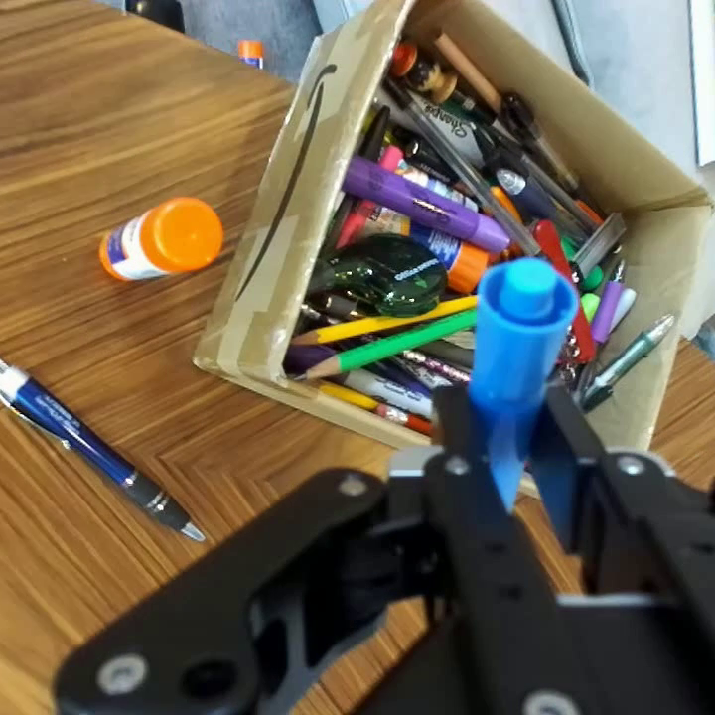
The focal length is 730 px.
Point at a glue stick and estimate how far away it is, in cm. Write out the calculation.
Pixel: (169, 241)
Opposite edges: (146, 212), (176, 272)
Size in the image = √((176 - 146)² + (272 - 212)²) = 67 px
Real size ≈ 2.6 cm
Distance = focal length · real size / size in the image = 730 · 2.6 / 67 = 28.3 cm
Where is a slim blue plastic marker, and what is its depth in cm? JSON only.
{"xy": [526, 309], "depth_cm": 13.6}
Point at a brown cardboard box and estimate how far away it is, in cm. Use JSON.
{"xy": [641, 187], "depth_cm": 43.7}
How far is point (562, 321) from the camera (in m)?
0.135
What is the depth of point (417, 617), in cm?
46.8
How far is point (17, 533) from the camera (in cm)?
34.3
